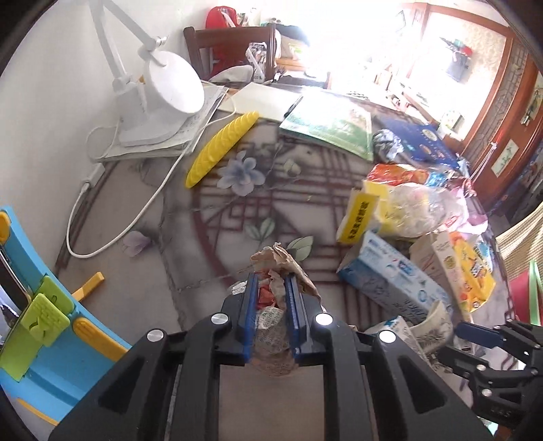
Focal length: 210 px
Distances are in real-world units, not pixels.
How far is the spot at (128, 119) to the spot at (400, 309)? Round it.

52 cm

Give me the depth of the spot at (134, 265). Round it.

21 cm

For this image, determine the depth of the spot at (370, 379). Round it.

6 cm

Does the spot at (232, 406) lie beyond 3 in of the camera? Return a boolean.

true

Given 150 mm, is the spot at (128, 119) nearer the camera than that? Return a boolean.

false

